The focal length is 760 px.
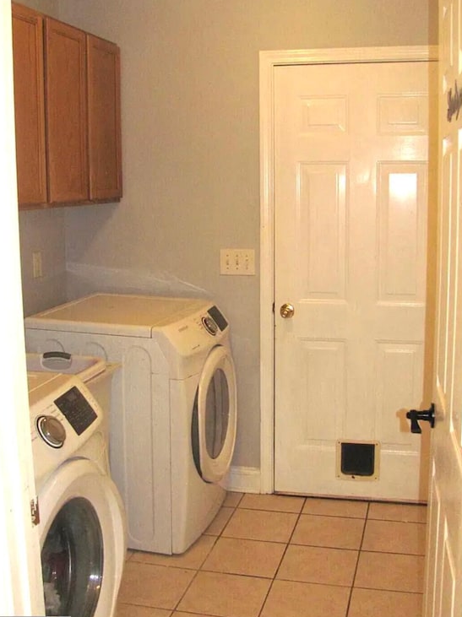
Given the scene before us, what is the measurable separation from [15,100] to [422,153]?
5.58 ft

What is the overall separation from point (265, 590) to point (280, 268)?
1386 mm

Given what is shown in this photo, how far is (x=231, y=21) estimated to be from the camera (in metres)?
3.30

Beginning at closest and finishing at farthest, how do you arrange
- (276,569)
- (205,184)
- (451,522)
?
1. (451,522)
2. (276,569)
3. (205,184)

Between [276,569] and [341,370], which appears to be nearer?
[276,569]

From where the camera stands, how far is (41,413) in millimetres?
2056

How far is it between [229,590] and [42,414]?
1.14 m

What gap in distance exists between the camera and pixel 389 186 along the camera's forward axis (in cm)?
331

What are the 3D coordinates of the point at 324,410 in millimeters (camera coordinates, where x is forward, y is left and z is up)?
(3501, -434, -472)

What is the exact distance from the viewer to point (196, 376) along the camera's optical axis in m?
2.98

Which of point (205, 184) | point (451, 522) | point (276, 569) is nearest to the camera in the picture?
point (451, 522)

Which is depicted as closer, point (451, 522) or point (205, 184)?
point (451, 522)

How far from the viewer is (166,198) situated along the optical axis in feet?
11.5

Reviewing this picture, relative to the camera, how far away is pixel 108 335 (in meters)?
2.92

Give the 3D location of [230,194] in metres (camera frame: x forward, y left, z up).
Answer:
(3.43, 0.00, 0.52)

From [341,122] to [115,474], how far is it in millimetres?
1776

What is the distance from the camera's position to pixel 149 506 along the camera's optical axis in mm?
3012

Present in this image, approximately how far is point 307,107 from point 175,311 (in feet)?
3.53

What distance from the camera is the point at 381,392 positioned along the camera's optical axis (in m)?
3.43

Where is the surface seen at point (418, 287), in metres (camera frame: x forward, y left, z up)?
(3.33, -0.83, 0.09)

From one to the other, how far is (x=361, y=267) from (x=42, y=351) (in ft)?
4.67

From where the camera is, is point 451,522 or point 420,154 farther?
point 420,154

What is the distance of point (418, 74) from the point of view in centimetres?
320
